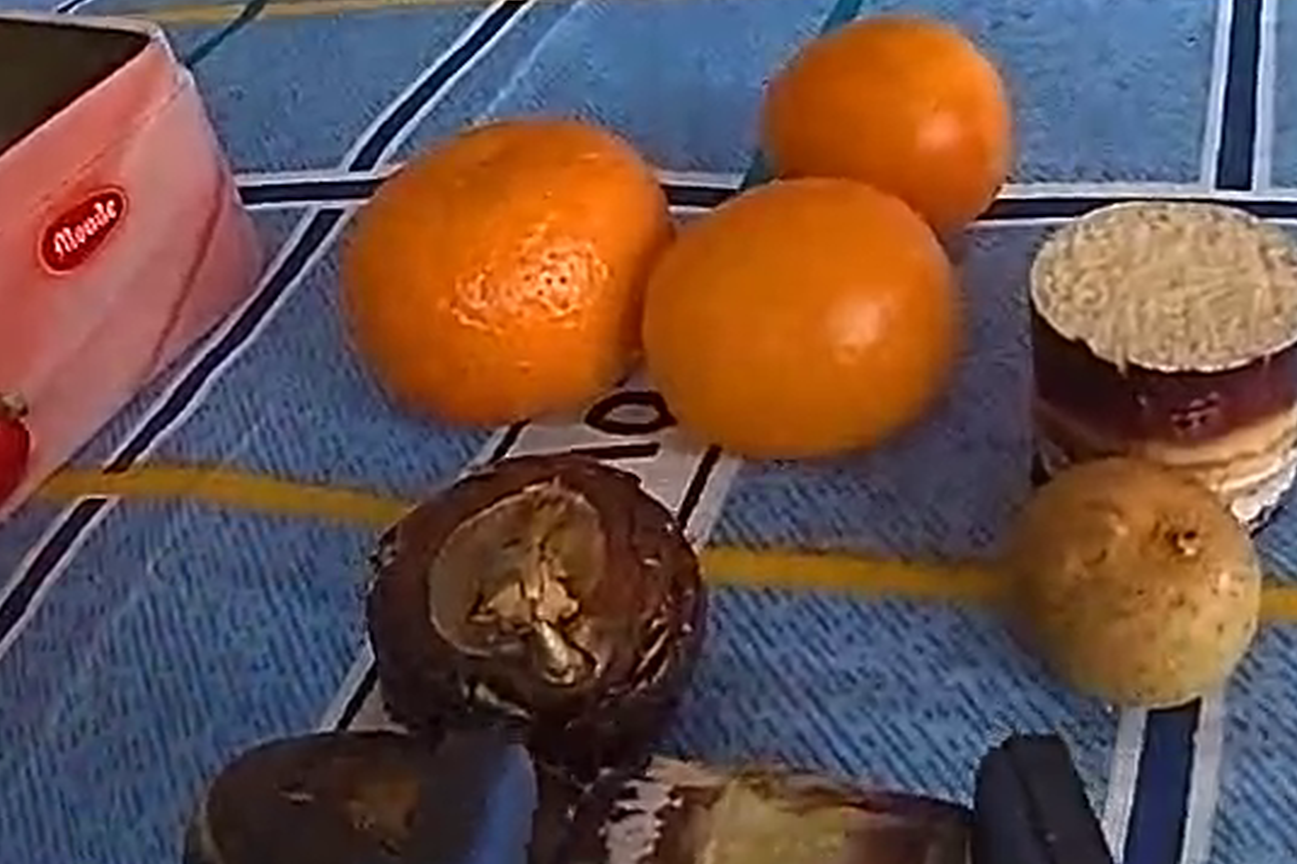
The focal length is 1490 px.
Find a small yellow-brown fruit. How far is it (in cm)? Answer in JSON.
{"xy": [1136, 579], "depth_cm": 14.1}
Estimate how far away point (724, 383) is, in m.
0.18
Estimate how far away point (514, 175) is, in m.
0.19
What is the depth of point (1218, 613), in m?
0.14
